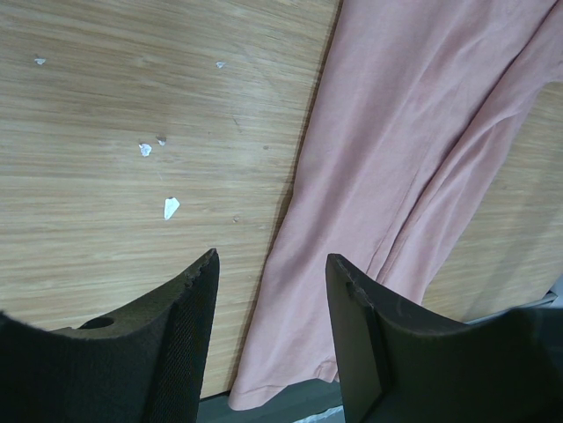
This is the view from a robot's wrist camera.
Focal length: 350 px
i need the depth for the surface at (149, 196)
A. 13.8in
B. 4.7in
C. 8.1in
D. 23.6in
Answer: C.
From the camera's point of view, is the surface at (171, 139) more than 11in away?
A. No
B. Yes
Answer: A.
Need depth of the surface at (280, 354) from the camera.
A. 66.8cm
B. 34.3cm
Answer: B.
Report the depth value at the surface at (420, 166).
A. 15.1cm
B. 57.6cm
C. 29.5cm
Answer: C.
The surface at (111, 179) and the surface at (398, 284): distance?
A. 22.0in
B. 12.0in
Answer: B.
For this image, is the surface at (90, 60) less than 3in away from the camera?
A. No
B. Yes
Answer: A.
